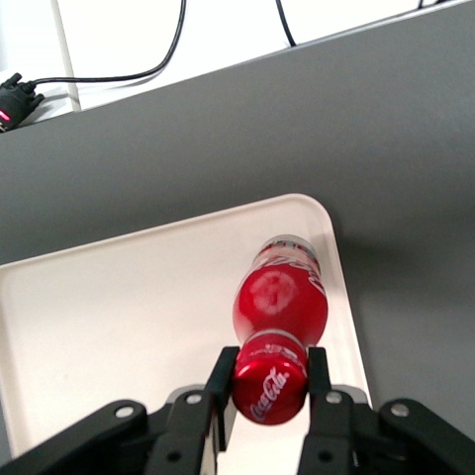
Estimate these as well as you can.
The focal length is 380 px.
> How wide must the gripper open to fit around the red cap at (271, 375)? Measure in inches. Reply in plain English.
Side to side, the width of the red cap at (271, 375) is about 0.9 in.
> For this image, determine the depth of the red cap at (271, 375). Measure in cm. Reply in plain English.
From the lens, the red cap at (271, 375) is about 12.4 cm away.
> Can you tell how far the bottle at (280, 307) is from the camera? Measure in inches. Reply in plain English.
In this image, the depth of the bottle at (280, 307) is roughly 6.8 in.
